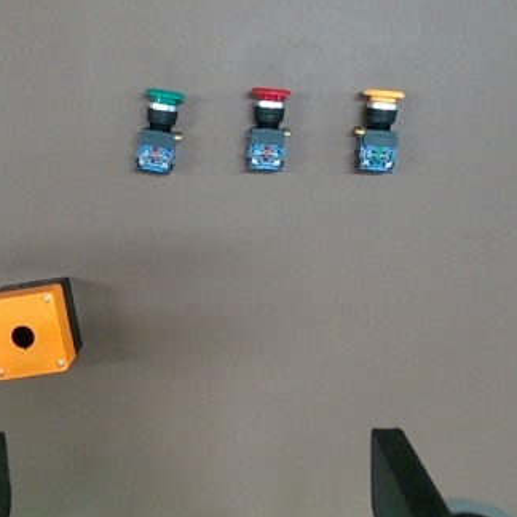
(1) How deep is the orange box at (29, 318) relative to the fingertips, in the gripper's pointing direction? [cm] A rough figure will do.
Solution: 40 cm
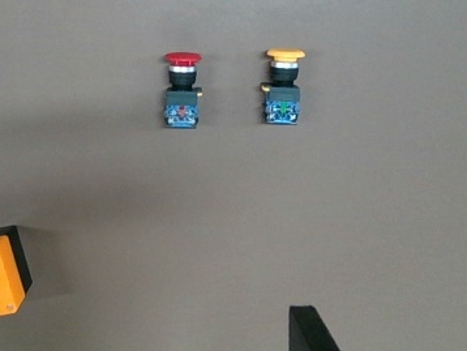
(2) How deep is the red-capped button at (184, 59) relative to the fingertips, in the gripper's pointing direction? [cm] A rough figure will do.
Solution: 36 cm
